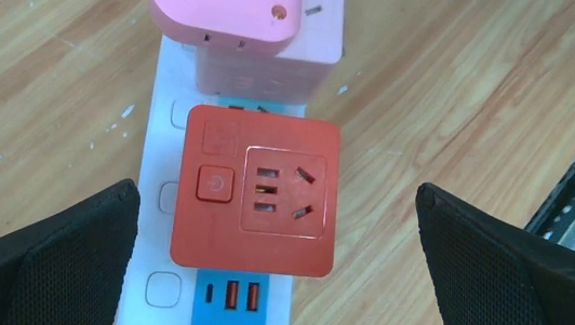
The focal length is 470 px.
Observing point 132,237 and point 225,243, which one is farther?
point 225,243

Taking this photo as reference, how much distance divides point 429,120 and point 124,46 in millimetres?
188

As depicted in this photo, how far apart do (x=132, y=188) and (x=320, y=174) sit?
69 mm

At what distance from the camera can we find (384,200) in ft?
0.903

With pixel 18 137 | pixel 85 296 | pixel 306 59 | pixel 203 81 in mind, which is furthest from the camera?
pixel 18 137

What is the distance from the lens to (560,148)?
0.305 metres

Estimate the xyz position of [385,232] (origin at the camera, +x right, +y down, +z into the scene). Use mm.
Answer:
(56, 40, 272)

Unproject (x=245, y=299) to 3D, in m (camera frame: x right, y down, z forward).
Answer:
(-0.019, 0.063, 0.221)

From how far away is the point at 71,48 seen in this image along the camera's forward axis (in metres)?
0.256

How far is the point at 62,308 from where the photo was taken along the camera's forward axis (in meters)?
0.099

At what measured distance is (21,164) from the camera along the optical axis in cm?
24.0

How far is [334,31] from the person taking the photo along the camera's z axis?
19.0cm

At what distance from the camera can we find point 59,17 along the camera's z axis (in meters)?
0.257

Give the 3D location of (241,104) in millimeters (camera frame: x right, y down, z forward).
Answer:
(-24, -30, 238)

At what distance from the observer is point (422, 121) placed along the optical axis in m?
0.289

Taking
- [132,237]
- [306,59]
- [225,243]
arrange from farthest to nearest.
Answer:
[306,59] > [225,243] > [132,237]

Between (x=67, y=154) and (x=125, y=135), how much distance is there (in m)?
0.032

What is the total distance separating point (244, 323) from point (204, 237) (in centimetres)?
7.3

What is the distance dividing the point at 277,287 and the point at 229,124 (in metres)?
0.092

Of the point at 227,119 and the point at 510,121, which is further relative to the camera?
the point at 510,121

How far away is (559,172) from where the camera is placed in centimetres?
30.1

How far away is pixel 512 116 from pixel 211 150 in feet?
0.721
